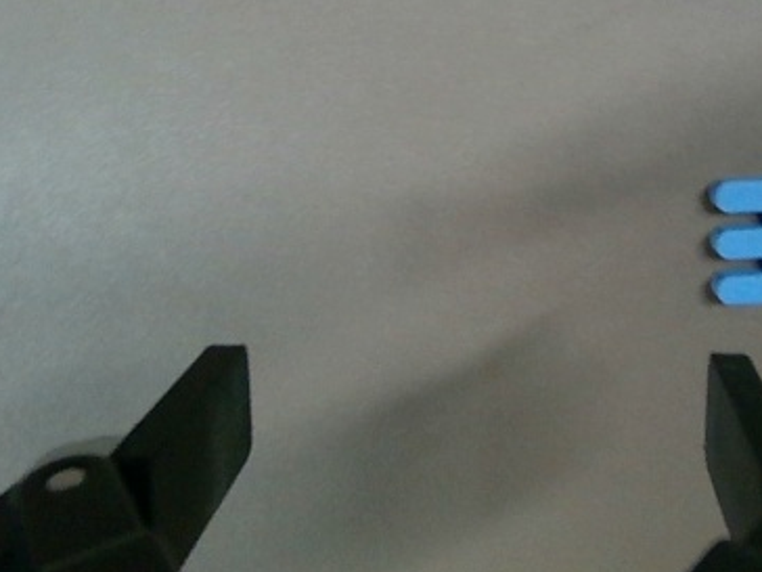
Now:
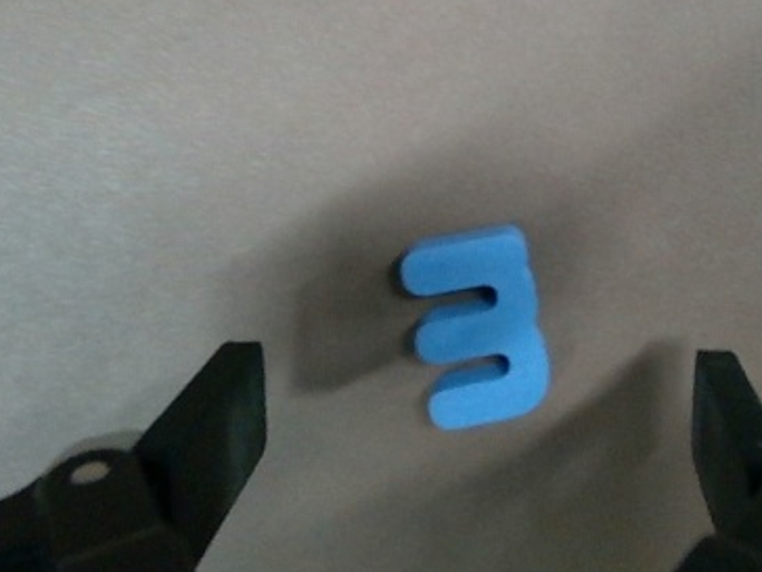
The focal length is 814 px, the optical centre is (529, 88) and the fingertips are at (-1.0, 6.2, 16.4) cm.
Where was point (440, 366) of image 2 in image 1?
[728, 261]
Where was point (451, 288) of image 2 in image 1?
[743, 210]
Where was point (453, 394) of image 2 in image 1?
[733, 281]
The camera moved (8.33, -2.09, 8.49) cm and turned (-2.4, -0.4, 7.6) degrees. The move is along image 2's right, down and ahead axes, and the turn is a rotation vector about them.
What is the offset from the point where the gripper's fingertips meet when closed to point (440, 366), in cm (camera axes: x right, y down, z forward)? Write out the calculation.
Same point in image 1: (728, 261)
Lens distortion: small
With the camera's turn undone = (728, 261) rotated by (2.4, 0.4, -7.6) degrees = (751, 198)
Parallax in x = 751 - 440 = 311 px
Pixels from centre = 751 - 529 = 222 px
Depth = (focal length * move right - pixels from centre * move ahead) / parallax = (814 * 8.33 - 222 * 8.49) / 311 = (6780.62 - 1884.78) / 311 = 4895.84 / 311 = 15.7 cm
Right of the camera = (x - centre x) * depth / focal length = (440 - 529) * 15.7 / 814 = -1.7 cm
Down from the camera = (y - centre y) * depth / focal length = (366 - 88) * 15.7 / 814 = 5.4 cm
From the fingertips = (right, down, depth) - fingertips = (-1.7, 5.4, 15.7) - (-1.0, 6.2, 16.4) = (-0.7, -0.8, -0.7) cm
Between the fingers? yes
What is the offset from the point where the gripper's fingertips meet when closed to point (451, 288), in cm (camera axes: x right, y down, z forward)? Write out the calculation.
Same point in image 1: (743, 210)
Lens distortion: small
With the camera's turn undone = (743, 210) rotated by (2.4, 0.4, -7.6) degrees = (760, 146)
Parallax in x = 760 - 451 = 309 px
Pixels from centre = 760 - 529 = 231 px
Depth = (focal length * move right - pixels from centre * move ahead) / parallax = (814 * 8.33 - 231 * 8.49) / 309 = (6780.62 - 1961.19) / 309 = 4819.43 / 309 = 15.6 cm
Right of the camera = (x - centre x) * depth / focal length = (451 - 529) * 15.6 / 814 = -1.5 cm
Down from the camera = (y - centre y) * depth / focal length = (288 - 88) * 15.6 / 814 = 3.8 cm
From the fingertips = (right, down, depth) - fingertips = (-1.5, 3.8, 15.6) - (-1.0, 6.2, 16.4) = (-0.5, -2.4, -0.8) cm
Between the fingers? no
